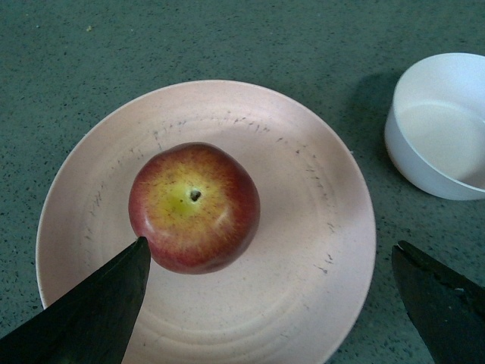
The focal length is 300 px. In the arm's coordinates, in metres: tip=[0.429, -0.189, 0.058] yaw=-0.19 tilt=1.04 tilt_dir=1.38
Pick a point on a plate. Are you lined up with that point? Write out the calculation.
Plate: at (285, 303)
Spot straight below the gripper: (248, 304)
Error right in the picture ≈ 0.024 m
Error up in the picture ≈ 0.001 m
Picture right, in the arm's axes = (cos(yaw), sin(yaw)) = (cos(-0.19), sin(-0.19)) = (0.982, -0.189)
Picture up, in the arm's axes = (-sin(yaw), cos(yaw)) = (0.189, 0.982)
Move = error right × picture right + error up × picture up = 0.024 × (0.982, -0.189) + 0.001 × (0.189, 0.982) = (0.024, -0.004) m
Goal = tip + move = (0.429, -0.189) + (0.024, -0.004) = (0.453, -0.193) m
Length of the move = √(0.024² + (-0.004)²) = 0.024 m
Lined up (within 0.02 m)? 0.024 ≥ 0.02, so no
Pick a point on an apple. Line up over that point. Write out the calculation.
Apple: at (194, 201)
Spot straight below the gripper: (248, 304)
Error right in the picture ≈ -0.032 m
Error up in the picture ≈ 0.040 m
Picture right, in the arm's axes = (cos(yaw), sin(yaw)) = (cos(-0.19), sin(-0.19)) = (0.982, -0.189)
Picture up, in the arm's axes = (-sin(yaw), cos(yaw)) = (0.189, 0.982)
Move = error right × picture right + error up × picture up = -0.032 × (0.982, -0.189) + 0.040 × (0.189, 0.982) = (-0.024, 0.045) m
Goal = tip + move = (0.429, -0.189) + (-0.024, 0.045) = (0.405, -0.144) m
Length of the move = √((-0.024)² + 0.045²) = 0.051 m
Lined up already (within 0.02 m)? 0.051 ≥ 0.02, so no
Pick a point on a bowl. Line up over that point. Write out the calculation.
Bowl: at (435, 124)
Spot straight below the gripper: (248, 304)
Error right in the picture ≈ 0.160 m
Error up in the picture ≈ 0.146 m
Picture right, in the arm's axes = (cos(yaw), sin(yaw)) = (cos(-0.19), sin(-0.19)) = (0.982, -0.189)
Picture up, in the arm's axes = (-sin(yaw), cos(yaw)) = (0.189, 0.982)
Move = error right × picture right + error up × picture up = 0.160 × (0.982, -0.189) + 0.146 × (0.189, 0.982) = (0.185, 0.113) m
Goal = tip + move = (0.429, -0.189) + (0.185, 0.113) = (0.614, -0.076) m
Length of the move = √(0.185² + 0.113²) = 0.217 m
Lined up already (within 0.02 m)? 0.217 ≥ 0.02, so no
